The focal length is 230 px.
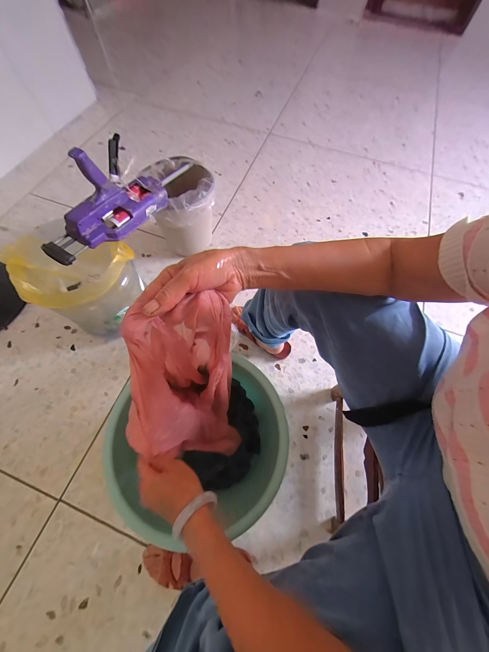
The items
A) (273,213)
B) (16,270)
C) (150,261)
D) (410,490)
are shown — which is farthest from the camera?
(273,213)

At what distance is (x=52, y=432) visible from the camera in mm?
684

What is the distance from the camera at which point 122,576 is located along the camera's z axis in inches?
22.41

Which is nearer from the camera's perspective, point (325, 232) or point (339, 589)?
point (339, 589)

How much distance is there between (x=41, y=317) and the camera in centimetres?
83.9

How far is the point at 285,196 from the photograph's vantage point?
3.771 feet

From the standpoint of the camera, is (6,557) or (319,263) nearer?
(319,263)

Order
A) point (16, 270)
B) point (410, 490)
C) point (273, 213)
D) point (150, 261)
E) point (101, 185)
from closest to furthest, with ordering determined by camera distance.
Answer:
point (410, 490) → point (101, 185) → point (16, 270) → point (150, 261) → point (273, 213)

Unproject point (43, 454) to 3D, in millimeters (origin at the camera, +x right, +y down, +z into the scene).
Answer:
(-566, 362, 660)

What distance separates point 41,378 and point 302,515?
878 mm

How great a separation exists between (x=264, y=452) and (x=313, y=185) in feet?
3.97

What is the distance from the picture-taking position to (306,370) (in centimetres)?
78.4

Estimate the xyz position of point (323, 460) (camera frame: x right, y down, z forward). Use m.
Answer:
(0.225, 0.387, 0.674)

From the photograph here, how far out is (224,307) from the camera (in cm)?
28.0

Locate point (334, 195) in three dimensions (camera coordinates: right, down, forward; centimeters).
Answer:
(43.7, -63.8, 114.5)

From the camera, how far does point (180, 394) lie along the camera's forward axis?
446mm

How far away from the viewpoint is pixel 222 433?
0.47 m

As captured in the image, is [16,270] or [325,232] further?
[325,232]

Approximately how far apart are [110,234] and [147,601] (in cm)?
87.7

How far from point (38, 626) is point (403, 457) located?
0.87m

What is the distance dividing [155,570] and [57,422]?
47.3cm

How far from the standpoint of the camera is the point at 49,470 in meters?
0.65

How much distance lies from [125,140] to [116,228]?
47.87 inches
